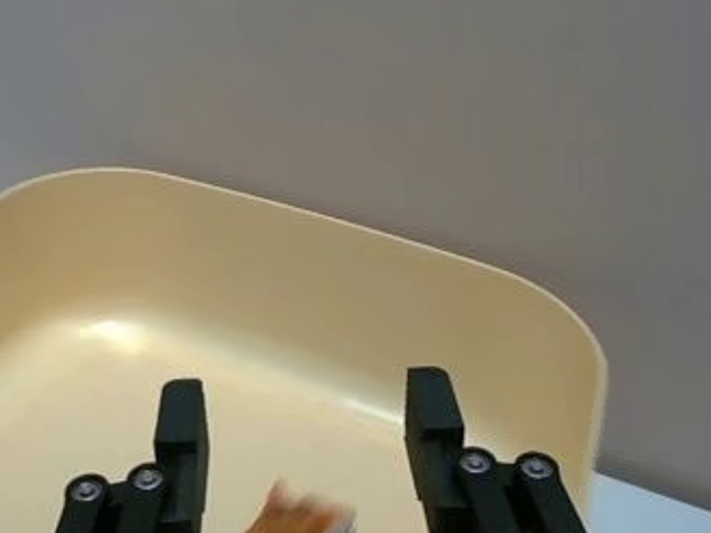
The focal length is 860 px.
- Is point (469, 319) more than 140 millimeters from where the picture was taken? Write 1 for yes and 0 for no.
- 1
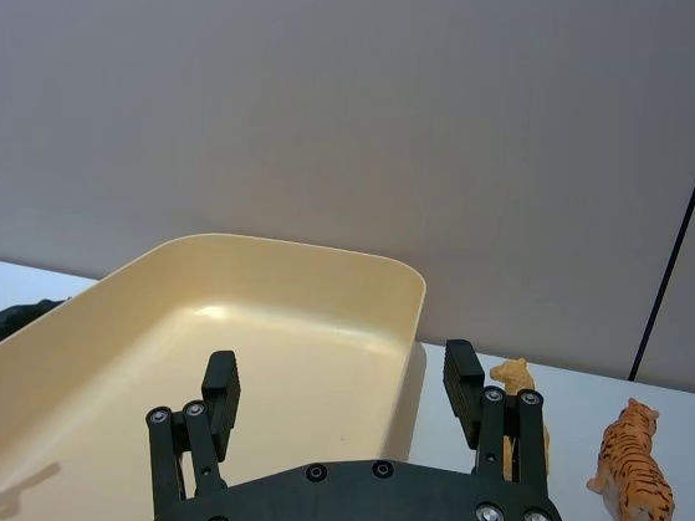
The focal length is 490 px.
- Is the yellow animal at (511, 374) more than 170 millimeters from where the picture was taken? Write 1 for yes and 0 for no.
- 1
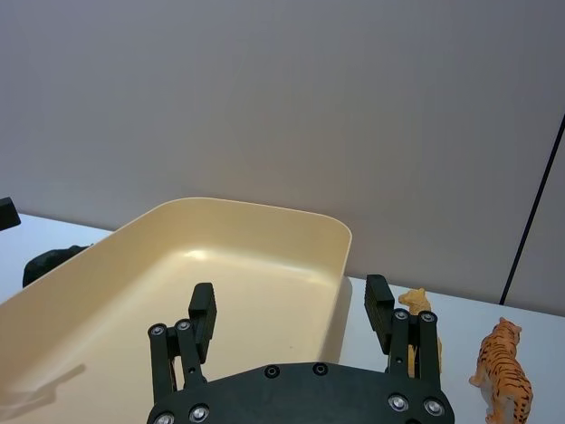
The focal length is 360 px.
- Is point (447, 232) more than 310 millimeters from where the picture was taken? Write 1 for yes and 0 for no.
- 1
